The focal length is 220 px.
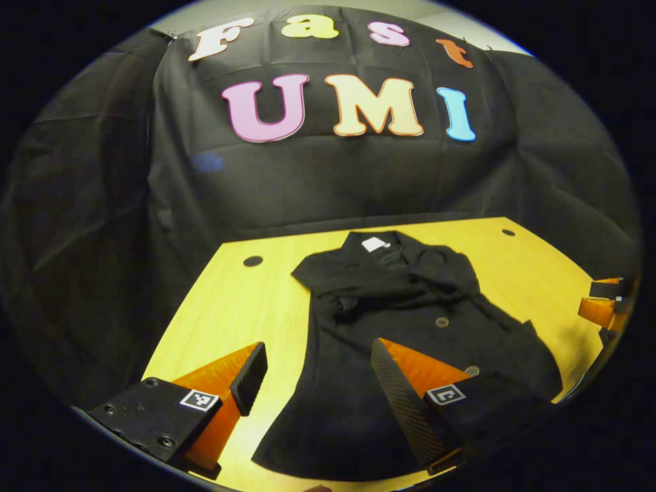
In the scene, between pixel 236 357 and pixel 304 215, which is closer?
pixel 236 357

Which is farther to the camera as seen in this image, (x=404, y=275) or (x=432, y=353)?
(x=404, y=275)

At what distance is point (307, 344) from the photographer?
0.268 metres

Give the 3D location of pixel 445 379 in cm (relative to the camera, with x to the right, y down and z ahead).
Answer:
(5.9, 7.3, 7.5)

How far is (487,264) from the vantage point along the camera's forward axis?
0.400 meters

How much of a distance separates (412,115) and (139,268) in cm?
110.9

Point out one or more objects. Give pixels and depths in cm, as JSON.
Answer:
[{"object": "dark buttoned garment", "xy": [417, 328], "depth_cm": 27.4}]

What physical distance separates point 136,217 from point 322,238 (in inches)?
24.80

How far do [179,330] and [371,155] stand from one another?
30.59 inches

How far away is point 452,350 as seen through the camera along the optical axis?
0.736 feet

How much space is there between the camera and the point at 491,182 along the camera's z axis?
67.2cm

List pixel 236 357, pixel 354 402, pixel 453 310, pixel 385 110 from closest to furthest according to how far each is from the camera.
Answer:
pixel 236 357
pixel 354 402
pixel 453 310
pixel 385 110

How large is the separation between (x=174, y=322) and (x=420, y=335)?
418 millimetres

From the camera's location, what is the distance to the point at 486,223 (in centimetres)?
59.8

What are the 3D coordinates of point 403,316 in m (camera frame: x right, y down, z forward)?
(0.116, 0.121, 0.299)

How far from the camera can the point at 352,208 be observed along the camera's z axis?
77.6 cm

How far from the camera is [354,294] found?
1.013 feet

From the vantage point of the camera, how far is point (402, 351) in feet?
0.370
